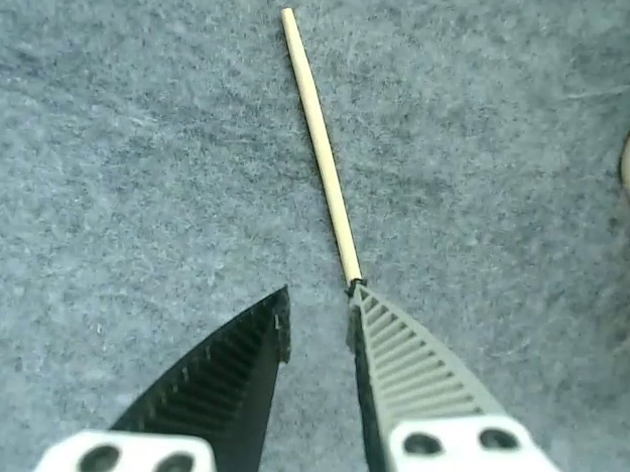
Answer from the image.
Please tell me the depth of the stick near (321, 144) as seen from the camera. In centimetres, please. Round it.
15

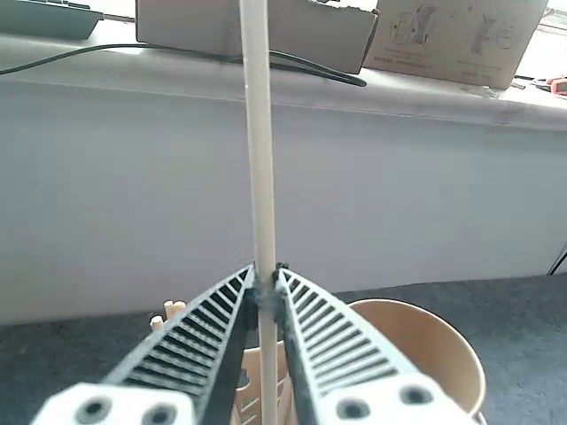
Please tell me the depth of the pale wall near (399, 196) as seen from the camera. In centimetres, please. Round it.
46

